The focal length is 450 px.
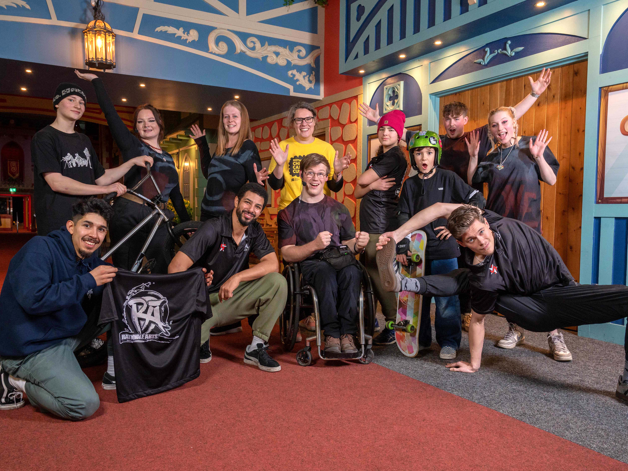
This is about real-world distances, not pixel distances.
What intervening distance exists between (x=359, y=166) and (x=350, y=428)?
4.04m

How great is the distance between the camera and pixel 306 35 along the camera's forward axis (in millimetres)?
5934

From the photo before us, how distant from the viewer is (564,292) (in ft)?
7.26

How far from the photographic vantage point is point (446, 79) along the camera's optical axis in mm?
4279

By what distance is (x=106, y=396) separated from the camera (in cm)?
212

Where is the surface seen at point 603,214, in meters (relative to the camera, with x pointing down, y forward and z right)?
(-0.15, 3.13, 2.04)

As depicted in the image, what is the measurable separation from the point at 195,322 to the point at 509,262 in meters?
1.61

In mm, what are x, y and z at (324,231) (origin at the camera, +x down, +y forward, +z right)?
(-23, 2634, 62)

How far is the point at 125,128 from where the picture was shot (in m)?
2.81

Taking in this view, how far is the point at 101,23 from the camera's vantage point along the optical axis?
182 inches

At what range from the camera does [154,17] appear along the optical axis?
16.5 ft

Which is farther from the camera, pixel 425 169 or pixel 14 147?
pixel 14 147

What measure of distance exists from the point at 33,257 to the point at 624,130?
354cm

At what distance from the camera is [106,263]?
296cm

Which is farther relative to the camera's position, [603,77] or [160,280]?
[603,77]

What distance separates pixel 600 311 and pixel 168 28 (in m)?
5.05

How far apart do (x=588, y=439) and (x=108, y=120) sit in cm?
297

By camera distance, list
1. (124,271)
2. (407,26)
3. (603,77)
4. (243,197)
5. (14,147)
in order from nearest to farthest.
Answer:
(124,271) < (243,197) < (603,77) < (407,26) < (14,147)

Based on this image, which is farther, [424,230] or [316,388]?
[424,230]

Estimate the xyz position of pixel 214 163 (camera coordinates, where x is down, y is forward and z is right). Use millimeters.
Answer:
(-483, 2990, -667)

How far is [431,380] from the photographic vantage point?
235cm

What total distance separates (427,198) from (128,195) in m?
1.88

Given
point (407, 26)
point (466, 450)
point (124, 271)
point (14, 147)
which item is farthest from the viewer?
point (14, 147)
